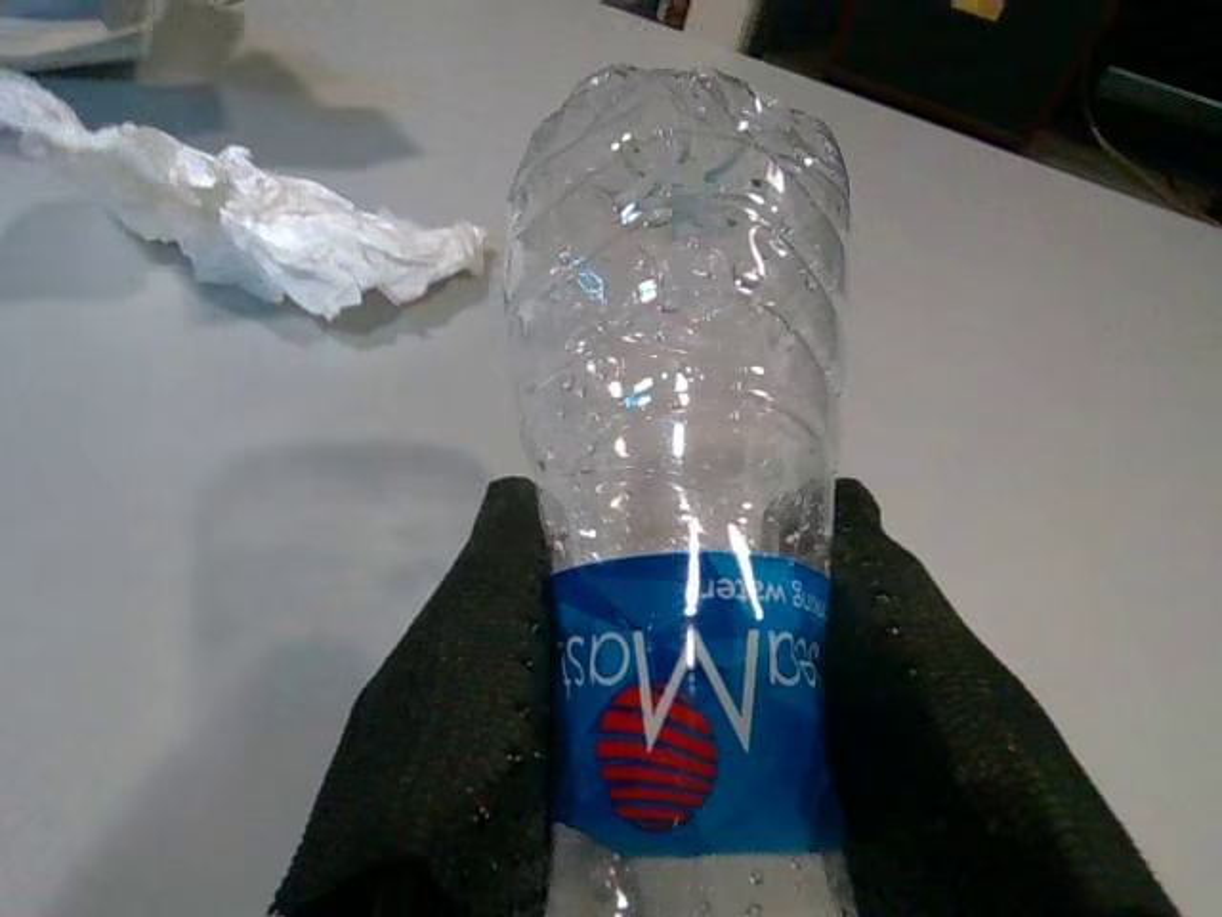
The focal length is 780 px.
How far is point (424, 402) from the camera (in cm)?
17.1
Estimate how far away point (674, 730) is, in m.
0.066
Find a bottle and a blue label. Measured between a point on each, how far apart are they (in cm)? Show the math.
Bottle: pixel (680, 201), depth: about 9.3 cm
Blue label: pixel (690, 667), depth: about 6.6 cm
Difference across the image: about 4.8 cm
Depth difference = 9.3 - 6.6 = 2.7 cm
Distance = sqrt(difference across the image^2 + depth difference^2) = sqrt(4.8^2 + 2.7^2) = 5.5 cm
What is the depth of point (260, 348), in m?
0.170
